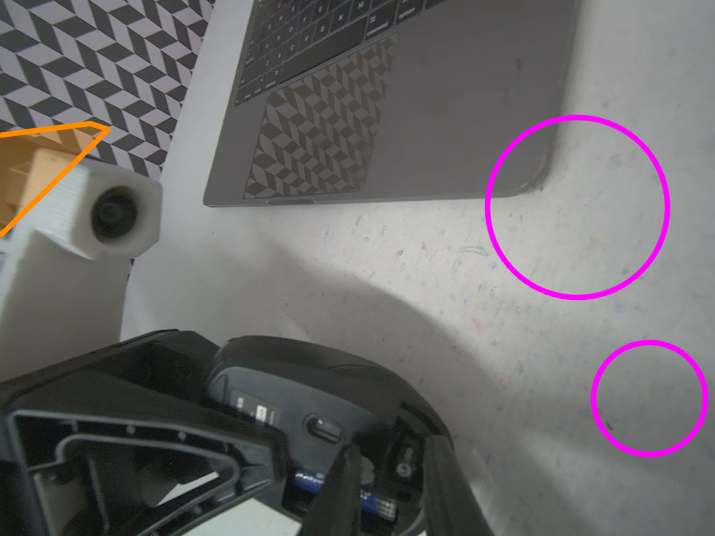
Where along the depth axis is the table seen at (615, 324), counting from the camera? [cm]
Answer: 8.4 cm
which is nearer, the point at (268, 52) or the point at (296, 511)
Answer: the point at (296, 511)
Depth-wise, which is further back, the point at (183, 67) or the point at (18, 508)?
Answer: the point at (183, 67)
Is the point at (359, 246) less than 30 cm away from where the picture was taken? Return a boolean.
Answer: true
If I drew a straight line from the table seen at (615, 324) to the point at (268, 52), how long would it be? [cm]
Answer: 29.0 cm
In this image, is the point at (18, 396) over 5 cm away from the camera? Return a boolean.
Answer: true
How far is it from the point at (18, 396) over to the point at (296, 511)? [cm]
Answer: 9.7 cm
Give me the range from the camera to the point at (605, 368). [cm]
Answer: 8.4 cm
